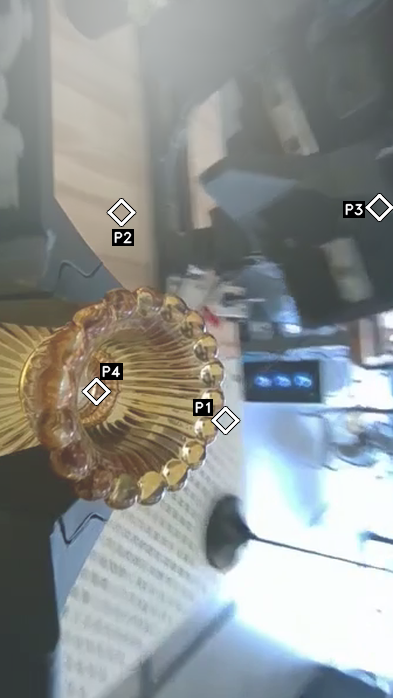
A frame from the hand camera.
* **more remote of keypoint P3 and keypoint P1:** Keypoint P1.
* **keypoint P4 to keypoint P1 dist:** 31.6 cm.
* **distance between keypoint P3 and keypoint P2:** 39.2 cm.
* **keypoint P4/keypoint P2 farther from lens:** Keypoint P2.
